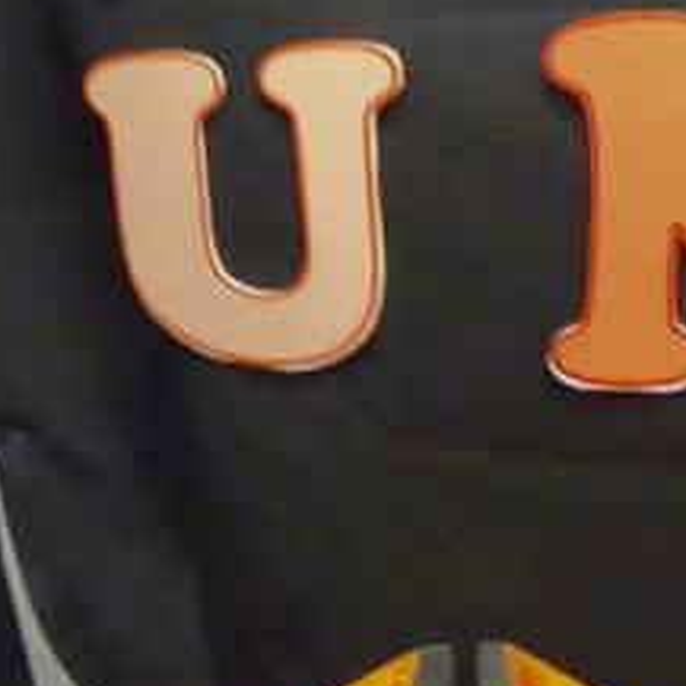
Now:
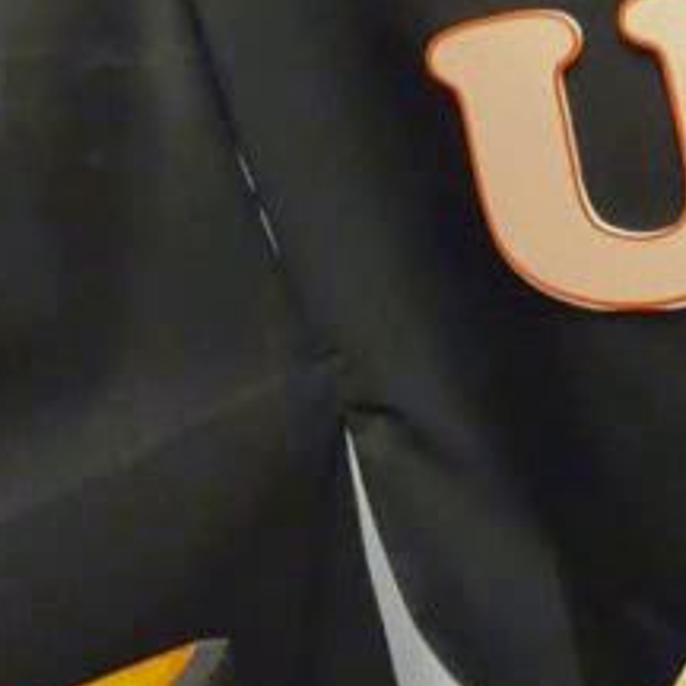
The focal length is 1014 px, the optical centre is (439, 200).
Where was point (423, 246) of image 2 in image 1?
[80, 266]
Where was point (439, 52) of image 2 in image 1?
[95, 81]
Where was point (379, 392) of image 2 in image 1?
[20, 406]
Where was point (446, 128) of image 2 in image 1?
[97, 157]
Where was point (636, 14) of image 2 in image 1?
[275, 71]
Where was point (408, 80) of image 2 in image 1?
[72, 103]
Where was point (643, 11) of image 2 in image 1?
[281, 69]
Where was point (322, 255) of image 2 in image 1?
out of view
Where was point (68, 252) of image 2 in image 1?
out of view
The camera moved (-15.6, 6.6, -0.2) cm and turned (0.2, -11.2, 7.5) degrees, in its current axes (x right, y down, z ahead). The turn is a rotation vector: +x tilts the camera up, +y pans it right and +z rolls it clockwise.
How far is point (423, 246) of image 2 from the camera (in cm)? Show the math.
Same point in image 1: (80, 266)
Lens distortion: too large to triangulate
Depth by eye ≈ 106.3 cm
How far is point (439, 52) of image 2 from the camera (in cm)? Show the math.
Same point in image 1: (95, 81)
Lens distortion: too large to triangulate
Depth by eye ≈ 96.5 cm
